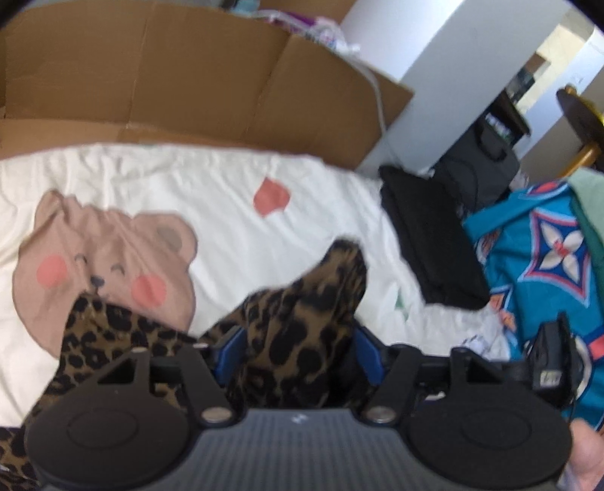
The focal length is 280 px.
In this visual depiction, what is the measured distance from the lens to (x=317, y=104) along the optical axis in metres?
0.406

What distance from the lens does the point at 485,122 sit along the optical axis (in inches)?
26.36

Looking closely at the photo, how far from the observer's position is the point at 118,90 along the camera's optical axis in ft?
1.012

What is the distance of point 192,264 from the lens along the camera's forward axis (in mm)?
277

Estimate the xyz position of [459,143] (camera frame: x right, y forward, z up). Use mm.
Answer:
(508, 725, 388)

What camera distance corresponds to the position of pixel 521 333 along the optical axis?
45.3 cm

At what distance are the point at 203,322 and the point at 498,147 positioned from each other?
38.27 inches

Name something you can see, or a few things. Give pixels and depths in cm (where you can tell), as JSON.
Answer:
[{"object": "folded black garment", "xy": [430, 234], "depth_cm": 47.4}, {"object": "cardboard wall", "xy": [189, 76], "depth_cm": 32.8}, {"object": "blue patterned cloth", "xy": [544, 257]}, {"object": "leopard-print garment", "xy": [302, 298]}, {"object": "dark bag", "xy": [479, 174], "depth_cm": 75.5}]

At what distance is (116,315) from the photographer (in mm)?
194

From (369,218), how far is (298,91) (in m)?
0.247

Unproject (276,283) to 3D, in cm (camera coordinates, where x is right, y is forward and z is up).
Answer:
(-2.8, 31.5, -2.2)

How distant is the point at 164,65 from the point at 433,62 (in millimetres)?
454

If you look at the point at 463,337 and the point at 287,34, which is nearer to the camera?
the point at 287,34

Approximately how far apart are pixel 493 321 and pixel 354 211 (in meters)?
0.397

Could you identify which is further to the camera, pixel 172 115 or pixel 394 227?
pixel 394 227

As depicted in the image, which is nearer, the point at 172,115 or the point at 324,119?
the point at 172,115

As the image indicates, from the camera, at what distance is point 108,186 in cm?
27.1

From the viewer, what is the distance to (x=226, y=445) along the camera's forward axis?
0.162 feet
